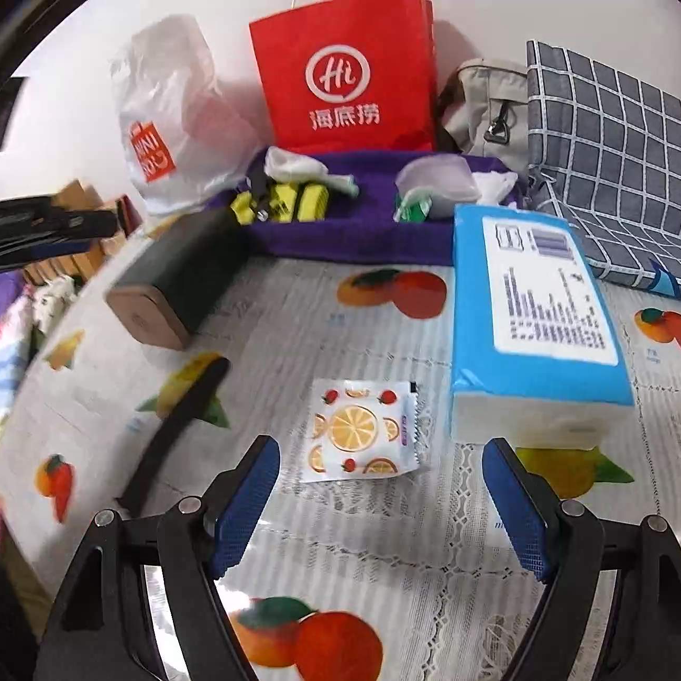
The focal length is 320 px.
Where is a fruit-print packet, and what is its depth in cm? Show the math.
Location: (361, 434)
Endpoints: (310, 430), (415, 430)
Apparent size = 415 - 310 = 105 px
Physical size ≈ 5.9 cm
Depth = focal length × physical size / apparent size = 320 × 5.9 / 105 = 18.0 cm
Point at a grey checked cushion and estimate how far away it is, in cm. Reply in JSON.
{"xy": [608, 138], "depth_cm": 23.8}
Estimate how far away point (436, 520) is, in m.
0.141
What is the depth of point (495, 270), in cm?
16.2
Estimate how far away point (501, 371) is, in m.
0.126
